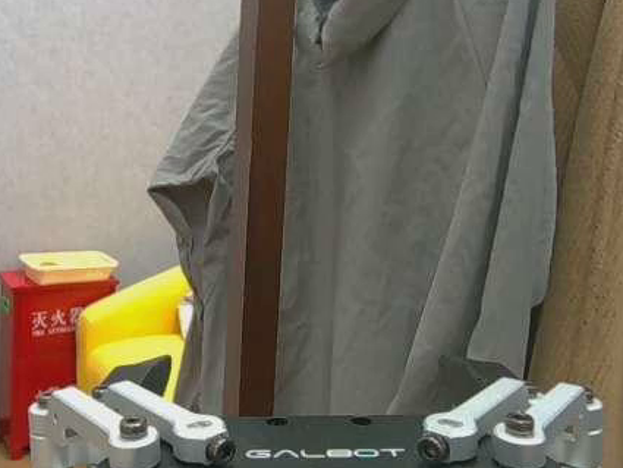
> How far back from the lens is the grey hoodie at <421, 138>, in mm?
~447 millimetres
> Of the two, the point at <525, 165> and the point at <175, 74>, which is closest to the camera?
the point at <525, 165>
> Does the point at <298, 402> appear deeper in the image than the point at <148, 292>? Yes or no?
no
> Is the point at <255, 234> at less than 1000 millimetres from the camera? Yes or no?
yes
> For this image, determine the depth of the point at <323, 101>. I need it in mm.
~578 millimetres
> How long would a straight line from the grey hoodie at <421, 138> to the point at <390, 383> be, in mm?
~190 millimetres
